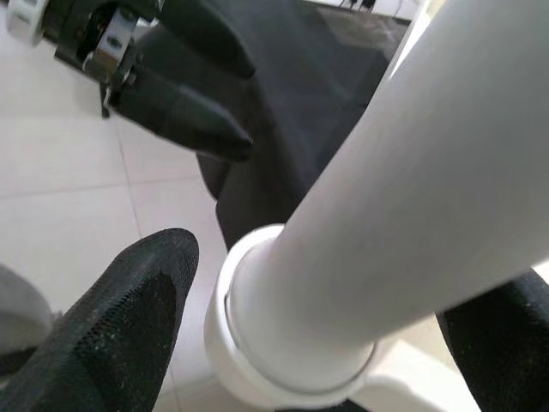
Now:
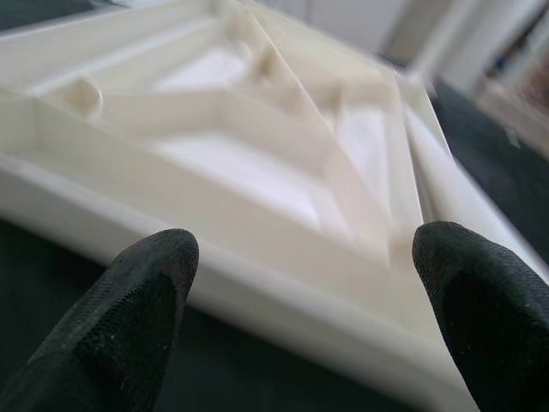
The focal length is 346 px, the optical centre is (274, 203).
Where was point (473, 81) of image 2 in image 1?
out of view
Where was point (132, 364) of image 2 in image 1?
on the gripper
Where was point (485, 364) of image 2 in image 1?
on the gripper
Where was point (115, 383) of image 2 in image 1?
on the gripper
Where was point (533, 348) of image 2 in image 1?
on the gripper
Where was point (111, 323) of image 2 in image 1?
on the gripper
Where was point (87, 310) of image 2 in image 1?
on the gripper
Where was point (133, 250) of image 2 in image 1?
on the gripper
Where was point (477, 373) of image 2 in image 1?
on the gripper
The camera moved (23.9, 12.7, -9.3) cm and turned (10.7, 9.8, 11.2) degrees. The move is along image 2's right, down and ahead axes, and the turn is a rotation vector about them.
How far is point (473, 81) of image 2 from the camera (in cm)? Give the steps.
Same point in image 1: out of view, so can't triangulate
Depth by eye ≈ 91.8 cm
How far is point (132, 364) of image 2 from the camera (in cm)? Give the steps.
Same point in image 1: it moves with the camera, so can't triangulate
Depth by eye ≈ 6.4 cm
